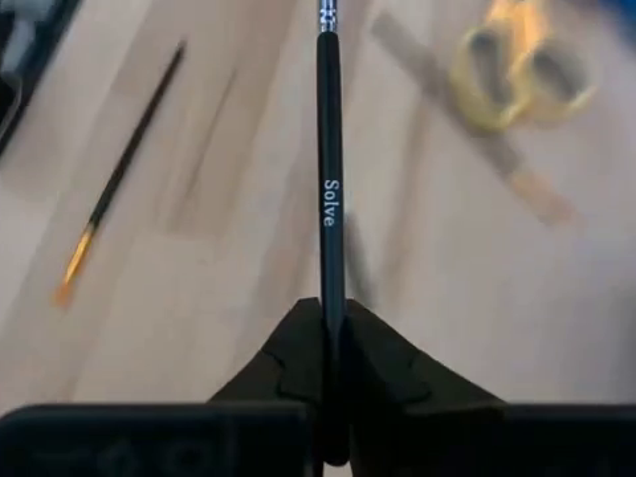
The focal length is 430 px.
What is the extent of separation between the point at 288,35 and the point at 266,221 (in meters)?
0.126

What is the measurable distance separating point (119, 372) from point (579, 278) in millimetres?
231

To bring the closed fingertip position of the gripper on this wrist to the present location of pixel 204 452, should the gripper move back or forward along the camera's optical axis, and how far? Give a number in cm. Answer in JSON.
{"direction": "back", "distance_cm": 7.5}

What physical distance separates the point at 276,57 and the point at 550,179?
0.564ft

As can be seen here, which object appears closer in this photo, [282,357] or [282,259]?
[282,357]

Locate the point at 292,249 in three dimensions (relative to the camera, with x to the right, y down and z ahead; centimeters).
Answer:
(-1.4, 0.6, 21.9)

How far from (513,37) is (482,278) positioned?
15.9 centimetres

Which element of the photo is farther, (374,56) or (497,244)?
(374,56)

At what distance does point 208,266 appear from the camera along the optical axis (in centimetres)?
21.3

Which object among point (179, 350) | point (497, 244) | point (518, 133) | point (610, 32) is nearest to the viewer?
point (179, 350)

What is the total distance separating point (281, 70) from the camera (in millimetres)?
256

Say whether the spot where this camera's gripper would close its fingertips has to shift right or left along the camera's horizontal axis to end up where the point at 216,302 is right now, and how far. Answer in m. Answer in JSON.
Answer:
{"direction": "left", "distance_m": 0.051}

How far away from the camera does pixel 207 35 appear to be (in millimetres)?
261

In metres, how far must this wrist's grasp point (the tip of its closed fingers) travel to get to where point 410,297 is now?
0.116

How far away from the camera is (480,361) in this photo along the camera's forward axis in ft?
0.685

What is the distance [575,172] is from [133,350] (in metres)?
0.252

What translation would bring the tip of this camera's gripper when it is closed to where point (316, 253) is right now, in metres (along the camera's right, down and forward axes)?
(-0.003, -0.011, 0.110)

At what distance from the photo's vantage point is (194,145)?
0.771 feet

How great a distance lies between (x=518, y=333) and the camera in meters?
0.215

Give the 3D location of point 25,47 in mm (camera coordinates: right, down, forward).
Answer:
(-179, -118, 246)

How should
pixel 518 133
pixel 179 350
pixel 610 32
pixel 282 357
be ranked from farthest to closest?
1. pixel 610 32
2. pixel 518 133
3. pixel 179 350
4. pixel 282 357

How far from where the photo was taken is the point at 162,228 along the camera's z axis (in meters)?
0.217

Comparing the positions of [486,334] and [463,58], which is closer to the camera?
[486,334]

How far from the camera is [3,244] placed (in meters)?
0.207

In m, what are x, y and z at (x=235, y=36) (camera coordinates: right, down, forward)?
(-0.052, -0.126, 0.262)

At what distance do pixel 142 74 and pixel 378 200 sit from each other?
0.158 m

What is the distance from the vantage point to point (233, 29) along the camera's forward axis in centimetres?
26.4
